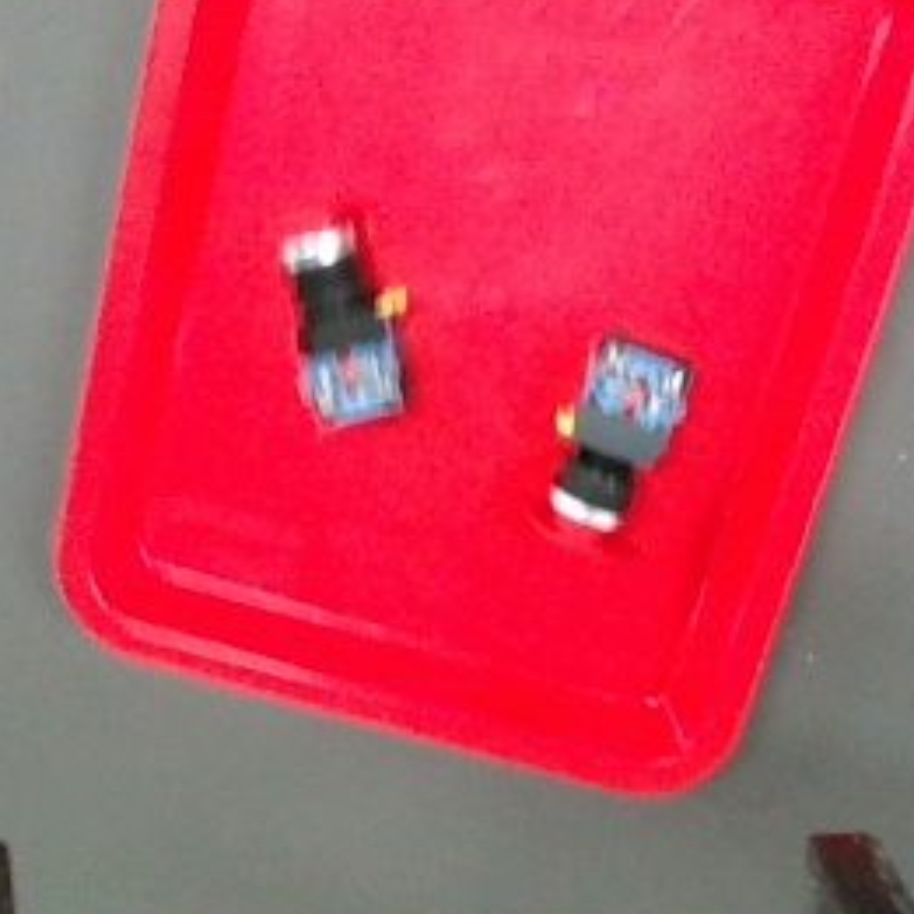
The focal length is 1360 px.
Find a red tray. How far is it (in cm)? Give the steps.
Position in the image: (562, 85)
Opposite edges: (129, 162), (863, 370)
Apparent size = √((863 − 129)² + (370 − 162)²) = 763 px
True size ≈ 26.3 cm
Distance from the camera = focal length × true size ÷ apparent size = 1360 × 26.3 ÷ 763 = 46.9 cm
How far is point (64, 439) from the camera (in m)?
0.525
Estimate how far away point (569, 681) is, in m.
0.533
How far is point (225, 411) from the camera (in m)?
0.517
